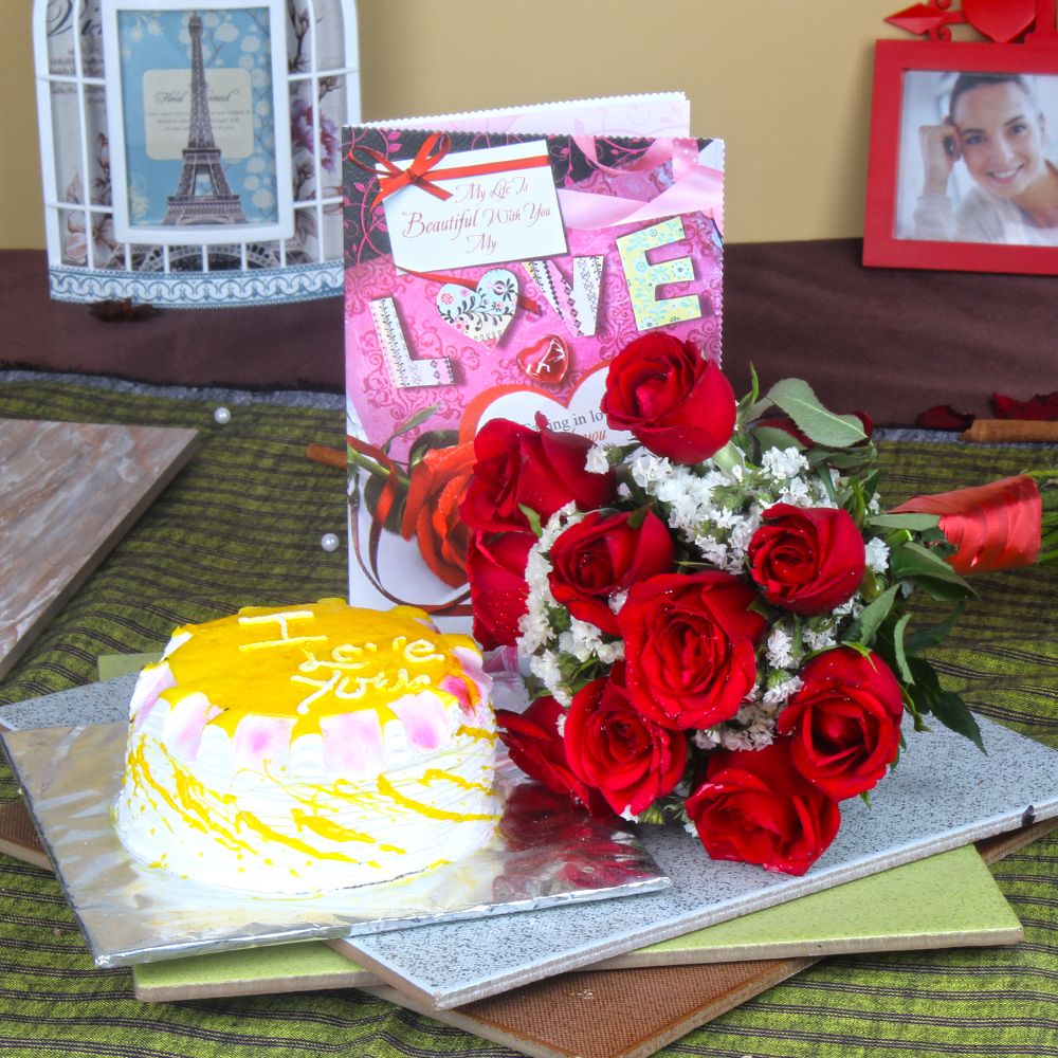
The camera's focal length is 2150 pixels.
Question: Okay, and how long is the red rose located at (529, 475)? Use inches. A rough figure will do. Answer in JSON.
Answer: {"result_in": 2}

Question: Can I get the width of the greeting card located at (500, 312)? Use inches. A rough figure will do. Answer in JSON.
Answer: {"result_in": 7}

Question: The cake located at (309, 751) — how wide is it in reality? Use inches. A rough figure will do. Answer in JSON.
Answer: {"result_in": 6}

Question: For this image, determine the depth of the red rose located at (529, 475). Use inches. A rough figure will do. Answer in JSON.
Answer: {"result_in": 34}

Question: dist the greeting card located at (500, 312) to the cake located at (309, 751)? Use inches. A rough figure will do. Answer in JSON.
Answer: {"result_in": 11}

